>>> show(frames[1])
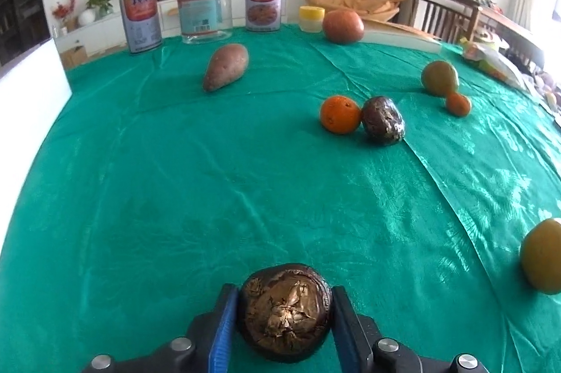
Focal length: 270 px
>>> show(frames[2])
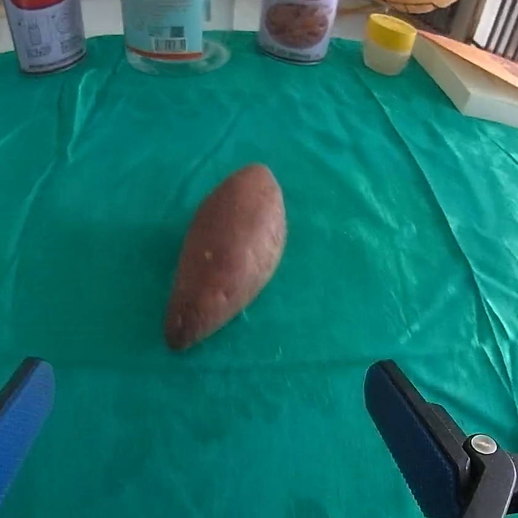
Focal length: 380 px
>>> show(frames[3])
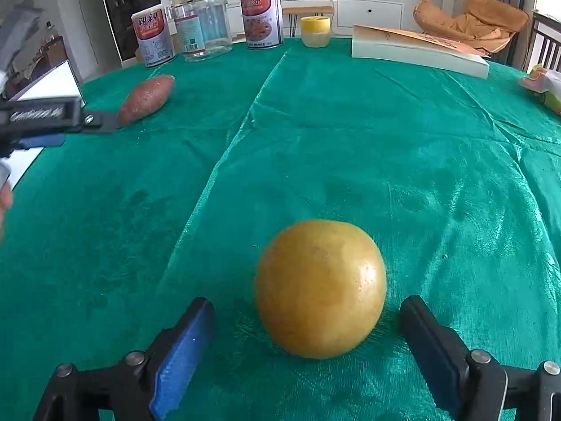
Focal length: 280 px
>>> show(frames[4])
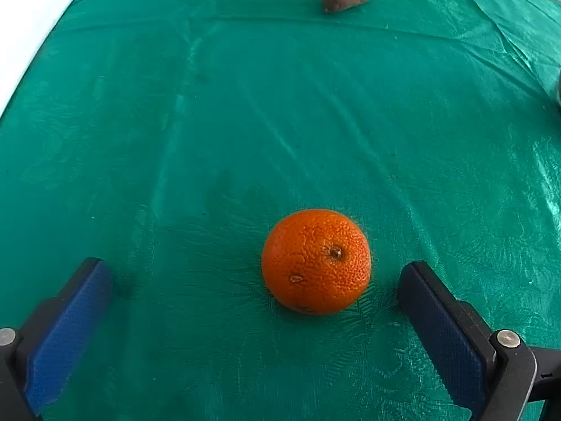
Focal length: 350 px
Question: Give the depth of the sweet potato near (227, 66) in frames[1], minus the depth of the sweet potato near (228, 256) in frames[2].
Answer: 9.4 centimetres

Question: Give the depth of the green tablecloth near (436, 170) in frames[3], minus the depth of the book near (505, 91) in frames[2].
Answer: -8.1 centimetres

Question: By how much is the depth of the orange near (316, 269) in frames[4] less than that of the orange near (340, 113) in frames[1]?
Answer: 10.1 centimetres

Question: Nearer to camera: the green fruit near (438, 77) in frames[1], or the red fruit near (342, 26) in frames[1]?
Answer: The green fruit

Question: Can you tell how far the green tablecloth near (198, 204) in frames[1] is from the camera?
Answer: 15.8 centimetres

